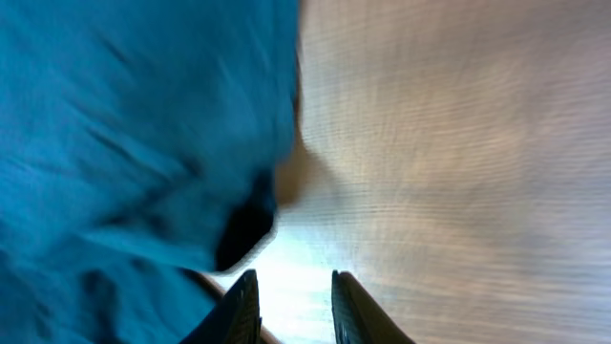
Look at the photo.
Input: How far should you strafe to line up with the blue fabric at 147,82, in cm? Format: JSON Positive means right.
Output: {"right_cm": -8.7}
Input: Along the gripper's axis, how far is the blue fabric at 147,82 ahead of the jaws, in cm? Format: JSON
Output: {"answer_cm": 10.3}
